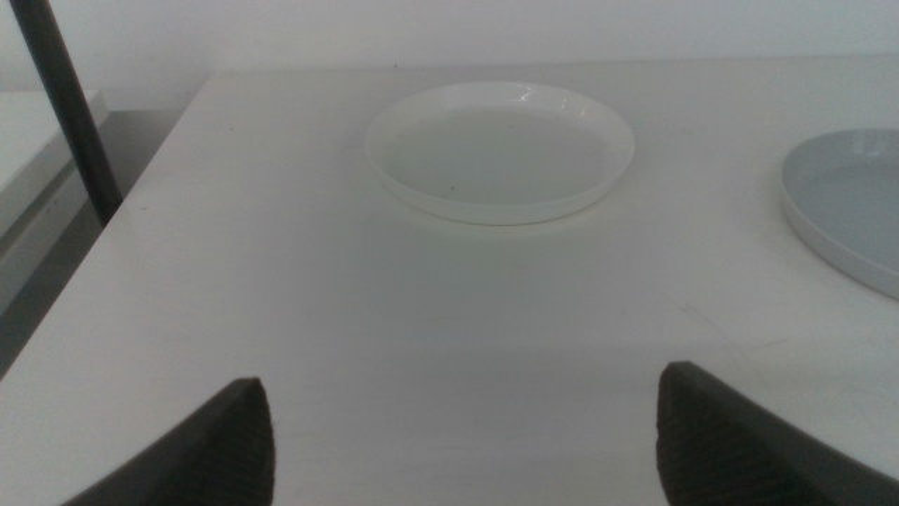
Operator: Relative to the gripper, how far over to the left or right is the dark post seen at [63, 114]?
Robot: 23.3 cm to the left, more or less.
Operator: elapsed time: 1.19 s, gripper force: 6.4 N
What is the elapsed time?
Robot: 1.19 s
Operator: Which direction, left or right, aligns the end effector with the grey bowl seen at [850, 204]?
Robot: It's right for the grey bowl seen at [850, 204].
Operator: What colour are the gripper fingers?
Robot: The gripper fingers are black.
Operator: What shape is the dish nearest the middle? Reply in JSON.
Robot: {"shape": "round"}
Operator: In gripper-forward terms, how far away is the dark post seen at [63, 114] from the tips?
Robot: Around 28.5 cm forward.
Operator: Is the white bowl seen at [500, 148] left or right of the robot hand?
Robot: Confirmed: right.
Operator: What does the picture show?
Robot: Two shallow, round dishes sit on a pale tabletop, with two dark gripper fingers in the foreground and a dark post at the upper left.
